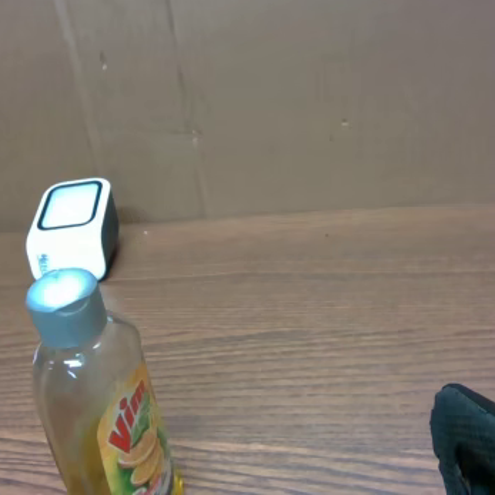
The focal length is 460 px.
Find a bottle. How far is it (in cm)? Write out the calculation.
Location: (99, 415)
Endpoints: (38, 406), (147, 373)
Size in the image = sqrt((147 - 38)^2 + (406 - 373)^2) = 114 px
True size: about 5.1 cm
Distance from the camera = focal length * true size / size in the image = 460 * 5.1 / 114 = 20.6 cm
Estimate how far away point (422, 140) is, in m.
0.557
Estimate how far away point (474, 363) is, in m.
0.339
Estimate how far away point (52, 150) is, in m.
0.669
